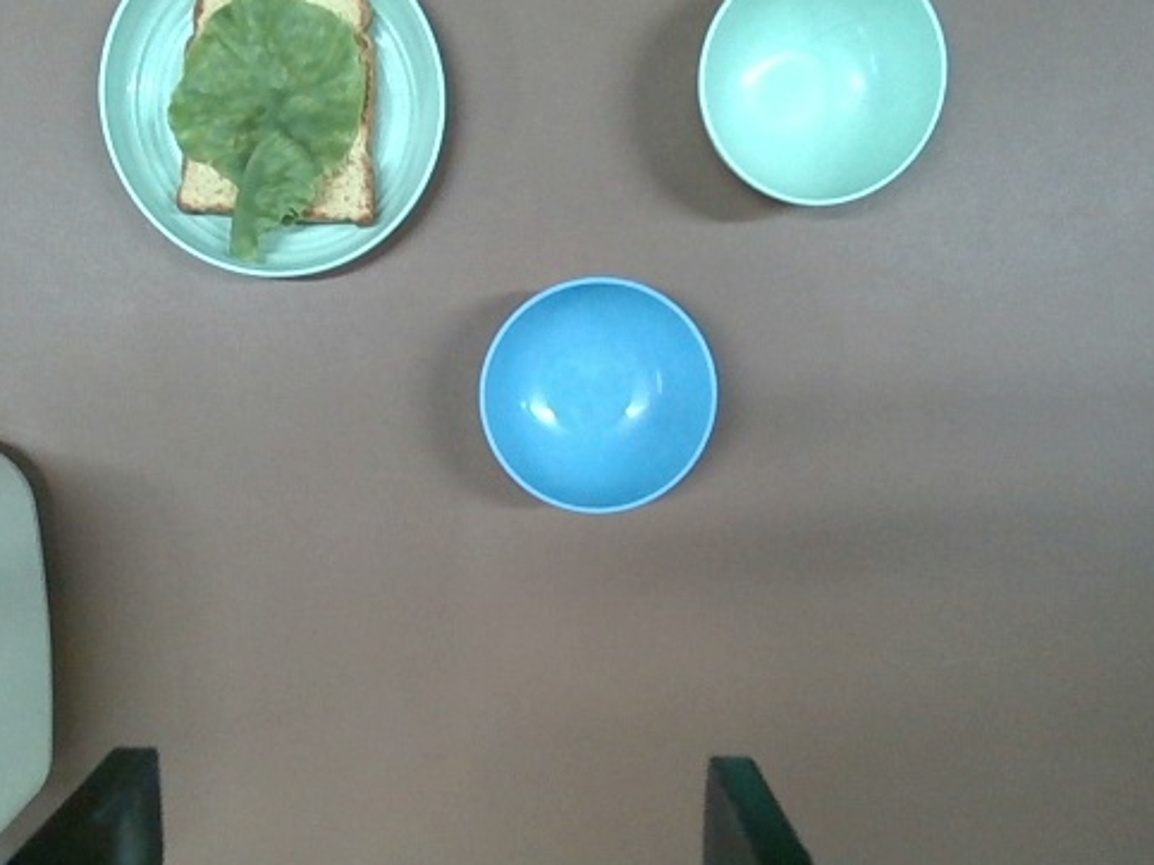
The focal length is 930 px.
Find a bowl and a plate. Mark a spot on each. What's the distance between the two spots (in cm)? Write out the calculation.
Bowl: pixel (823, 65), depth ≈ 54.1 cm
Plate: pixel (146, 34), depth ≈ 53.1 cm
Gap in the image plane ≈ 39.4 cm
Depth gap = 54.1 − 53.1 = 1.0 cm
Total distance = √(gap in the image plane² + depth gap²) = √(39.4² + 1.0²) = 39.4 cm
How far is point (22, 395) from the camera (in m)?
0.58
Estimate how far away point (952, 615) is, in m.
0.61
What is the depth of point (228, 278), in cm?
57.1
